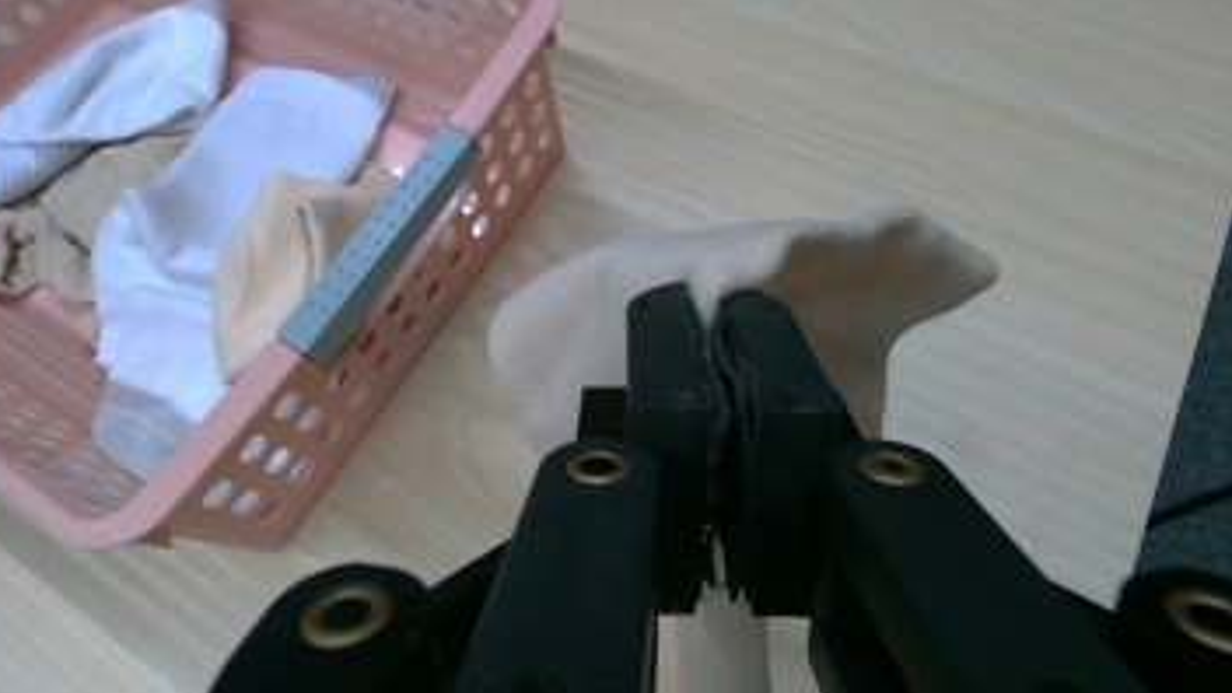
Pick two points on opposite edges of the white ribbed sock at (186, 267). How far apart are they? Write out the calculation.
Physical size ≈ 16.7 cm
Endpoints: (94, 423), (303, 71)
Size in pixels = √((303 − 94)² + (423 − 71)²) = 409 px
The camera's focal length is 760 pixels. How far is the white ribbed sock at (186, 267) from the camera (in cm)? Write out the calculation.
Depth = focal length × physical size / size in pixels = 760 × 16.7 / 409 = 31.0 cm
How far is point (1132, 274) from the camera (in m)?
0.276
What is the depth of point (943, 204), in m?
0.296
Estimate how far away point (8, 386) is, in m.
0.270
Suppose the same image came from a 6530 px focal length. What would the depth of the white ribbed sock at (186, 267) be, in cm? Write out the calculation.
Depth = focal length × physical size / size in pixels = 6530 × 16.7 / 409 = 266.6 cm
